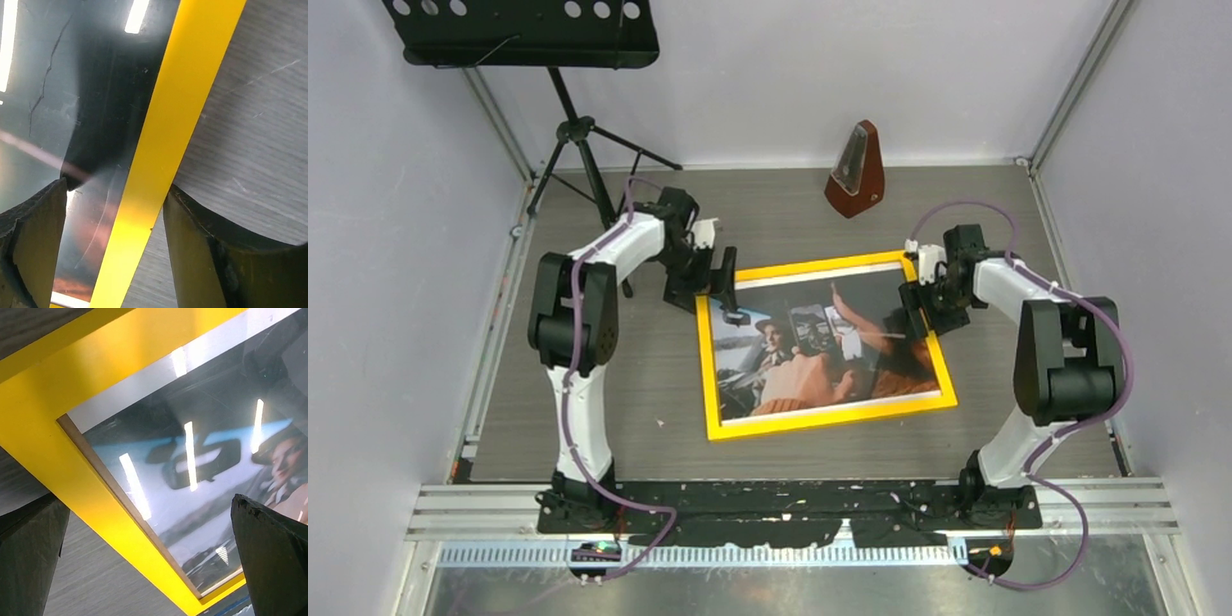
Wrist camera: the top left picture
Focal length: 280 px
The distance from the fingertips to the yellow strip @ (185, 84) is 6.9 centimeters.
